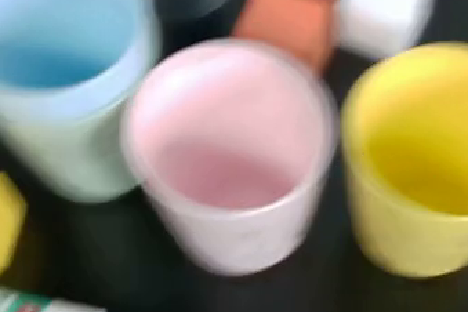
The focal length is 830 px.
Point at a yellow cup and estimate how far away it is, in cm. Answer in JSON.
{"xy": [453, 138], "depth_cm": 37.4}
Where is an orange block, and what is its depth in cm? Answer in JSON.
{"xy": [287, 14], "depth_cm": 39.2}
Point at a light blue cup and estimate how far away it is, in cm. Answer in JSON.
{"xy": [44, 37], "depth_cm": 33.4}
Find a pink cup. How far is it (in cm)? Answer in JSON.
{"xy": [229, 135], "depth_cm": 36.6}
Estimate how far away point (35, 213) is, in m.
0.390
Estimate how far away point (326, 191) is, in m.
0.397
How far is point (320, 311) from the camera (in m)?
0.374
